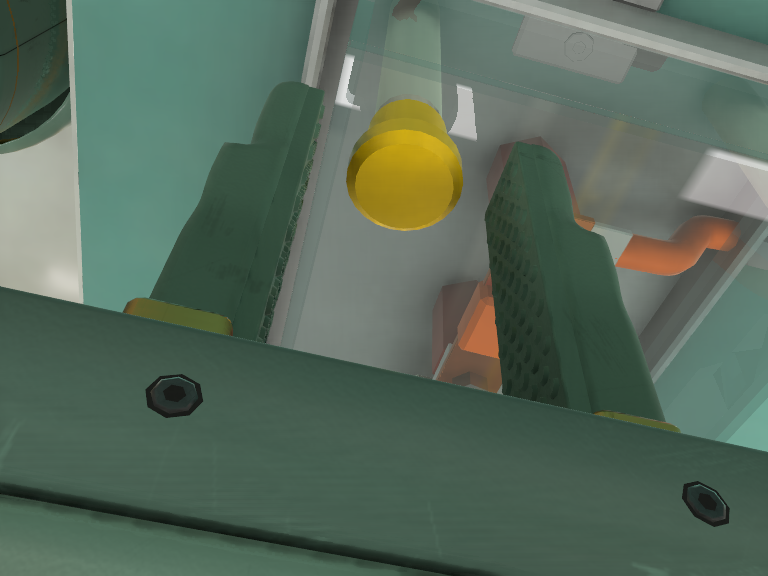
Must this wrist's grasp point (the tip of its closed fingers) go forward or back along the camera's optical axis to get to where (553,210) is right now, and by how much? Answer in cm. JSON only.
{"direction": "back", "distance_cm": 2.3}

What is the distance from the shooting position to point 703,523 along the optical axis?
64mm

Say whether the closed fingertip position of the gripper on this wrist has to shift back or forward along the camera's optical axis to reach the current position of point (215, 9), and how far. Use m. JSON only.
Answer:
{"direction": "forward", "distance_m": 0.081}

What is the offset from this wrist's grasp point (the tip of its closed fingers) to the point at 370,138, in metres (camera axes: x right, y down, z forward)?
(-0.008, -0.001, -0.014)

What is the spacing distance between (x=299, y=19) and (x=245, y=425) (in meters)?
0.200

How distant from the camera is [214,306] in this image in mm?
86

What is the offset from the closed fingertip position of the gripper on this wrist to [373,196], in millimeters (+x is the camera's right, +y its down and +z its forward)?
(-8, 10, -8)

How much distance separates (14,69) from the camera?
460 mm

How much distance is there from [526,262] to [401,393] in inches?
2.30

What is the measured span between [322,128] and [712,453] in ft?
0.665

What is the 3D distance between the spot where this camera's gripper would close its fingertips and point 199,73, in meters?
0.128

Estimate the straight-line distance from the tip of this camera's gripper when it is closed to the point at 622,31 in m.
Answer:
0.093

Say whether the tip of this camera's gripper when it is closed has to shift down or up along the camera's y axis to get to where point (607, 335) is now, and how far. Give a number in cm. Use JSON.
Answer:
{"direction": "down", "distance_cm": 3.6}

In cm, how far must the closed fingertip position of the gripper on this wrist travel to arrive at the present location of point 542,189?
3.2

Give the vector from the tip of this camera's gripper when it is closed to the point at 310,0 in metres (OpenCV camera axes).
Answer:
(-0.030, -0.066, 0.077)

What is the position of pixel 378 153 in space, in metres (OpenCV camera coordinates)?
(-0.001, -0.026, 0.136)

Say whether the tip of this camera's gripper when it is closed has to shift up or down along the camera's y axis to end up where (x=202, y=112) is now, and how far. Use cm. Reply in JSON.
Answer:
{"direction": "up", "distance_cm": 3.6}

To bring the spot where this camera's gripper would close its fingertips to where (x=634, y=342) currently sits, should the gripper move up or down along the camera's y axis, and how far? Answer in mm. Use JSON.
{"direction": "down", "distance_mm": 37}

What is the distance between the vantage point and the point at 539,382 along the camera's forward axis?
0.328 ft

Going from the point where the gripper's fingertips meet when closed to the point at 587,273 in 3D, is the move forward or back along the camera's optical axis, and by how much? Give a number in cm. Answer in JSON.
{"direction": "back", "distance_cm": 3.7}
